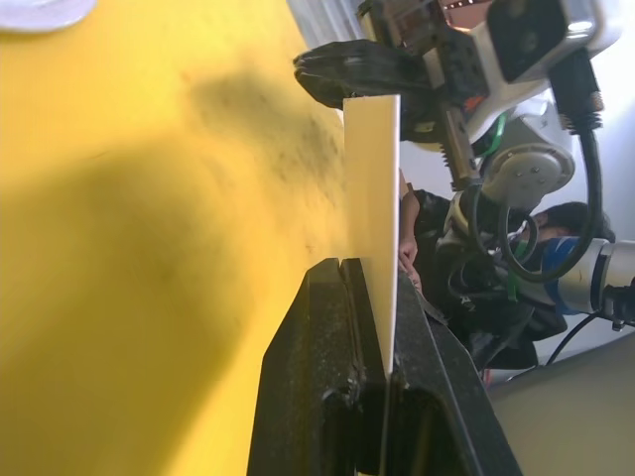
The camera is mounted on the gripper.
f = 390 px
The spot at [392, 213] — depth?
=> about 5.9 centimetres
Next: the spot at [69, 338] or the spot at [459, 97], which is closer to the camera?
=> the spot at [69, 338]
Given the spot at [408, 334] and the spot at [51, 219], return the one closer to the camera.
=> the spot at [408, 334]
